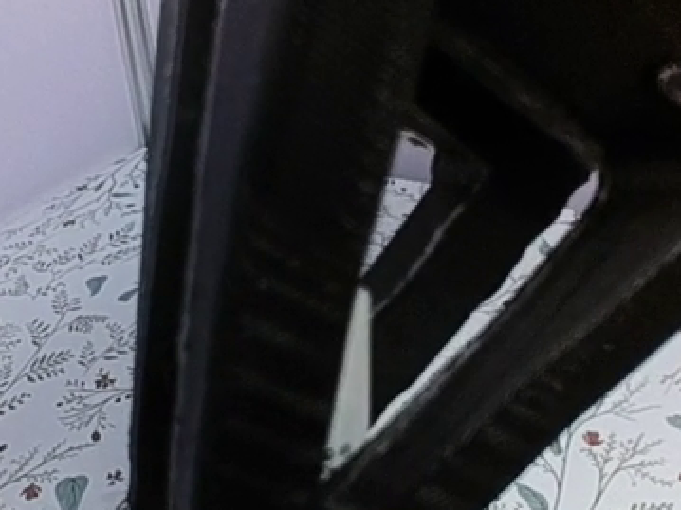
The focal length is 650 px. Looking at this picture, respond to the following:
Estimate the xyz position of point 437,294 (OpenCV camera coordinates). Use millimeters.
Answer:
(12, 5, 81)

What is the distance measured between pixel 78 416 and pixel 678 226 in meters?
0.38

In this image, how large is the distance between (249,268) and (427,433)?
21 millimetres

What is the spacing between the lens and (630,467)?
0.31m

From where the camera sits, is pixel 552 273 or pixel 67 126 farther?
pixel 67 126

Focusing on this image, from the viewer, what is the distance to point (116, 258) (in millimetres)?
534

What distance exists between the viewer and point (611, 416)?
0.34m

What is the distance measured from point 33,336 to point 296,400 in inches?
17.93

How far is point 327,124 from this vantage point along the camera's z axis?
0.133ft

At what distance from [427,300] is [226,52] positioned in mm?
45

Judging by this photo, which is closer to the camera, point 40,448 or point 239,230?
point 239,230

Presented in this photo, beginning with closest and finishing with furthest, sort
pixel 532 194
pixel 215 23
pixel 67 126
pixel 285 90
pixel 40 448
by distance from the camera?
pixel 285 90 < pixel 215 23 < pixel 532 194 < pixel 40 448 < pixel 67 126

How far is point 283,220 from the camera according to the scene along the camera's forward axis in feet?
0.14

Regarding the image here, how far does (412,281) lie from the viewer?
0.08 meters

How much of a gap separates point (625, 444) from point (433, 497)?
323 millimetres

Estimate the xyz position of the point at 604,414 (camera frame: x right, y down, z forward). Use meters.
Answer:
(0.154, 0.089, 0.346)

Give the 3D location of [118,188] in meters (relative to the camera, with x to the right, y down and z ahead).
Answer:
(-0.241, -0.075, 0.677)

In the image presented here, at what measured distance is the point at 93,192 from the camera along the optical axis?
675mm

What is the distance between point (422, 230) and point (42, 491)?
31.2cm

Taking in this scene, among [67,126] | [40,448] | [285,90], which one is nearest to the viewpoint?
[285,90]

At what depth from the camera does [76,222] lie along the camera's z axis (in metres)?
0.61

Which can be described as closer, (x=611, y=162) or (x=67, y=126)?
(x=611, y=162)

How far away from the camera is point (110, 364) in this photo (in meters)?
0.41
